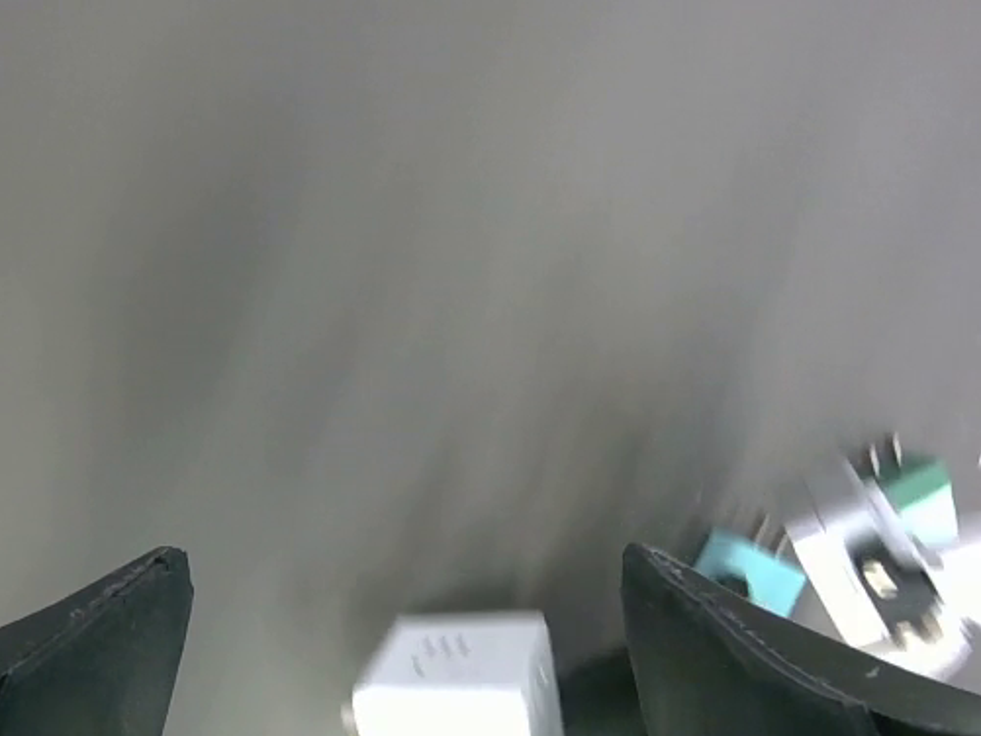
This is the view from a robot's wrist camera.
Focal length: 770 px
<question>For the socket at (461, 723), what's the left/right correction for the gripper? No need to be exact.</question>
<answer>2 centimeters to the right</answer>
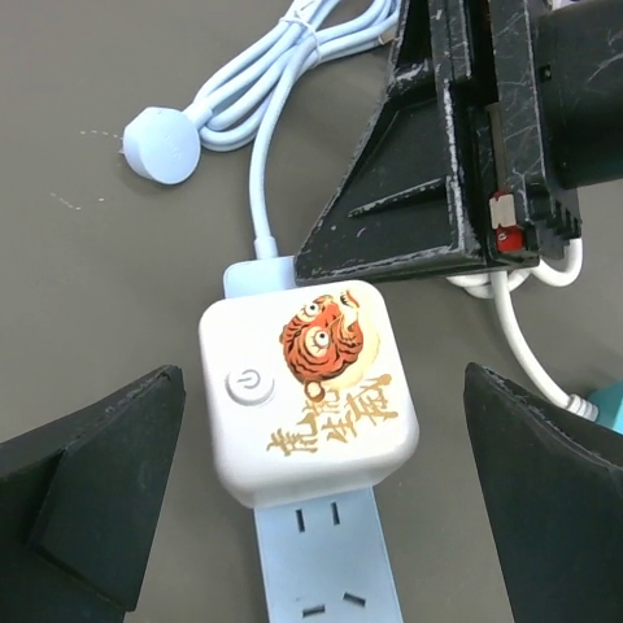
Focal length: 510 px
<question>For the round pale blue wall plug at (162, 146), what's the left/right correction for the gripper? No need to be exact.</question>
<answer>8 centimeters to the left</answer>
